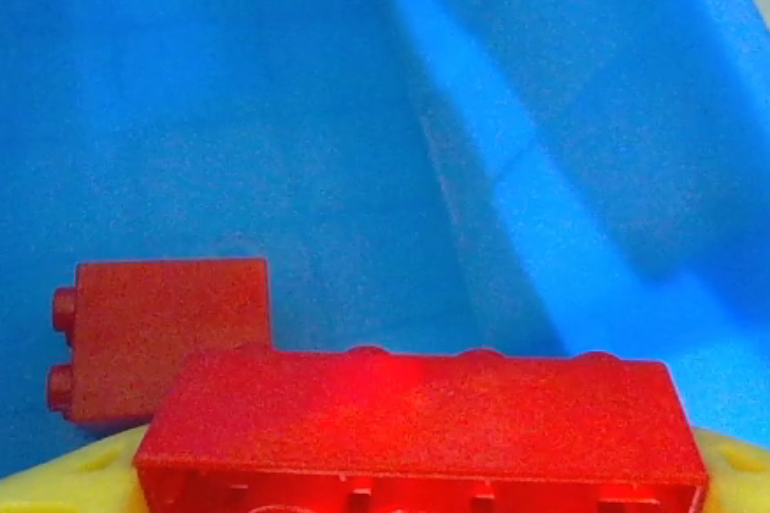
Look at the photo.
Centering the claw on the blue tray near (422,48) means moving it 0.2 cm right and 2.6 cm up.
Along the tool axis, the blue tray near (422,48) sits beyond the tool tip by 13.9 cm.
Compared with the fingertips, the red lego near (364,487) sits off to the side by 0.6 cm left.
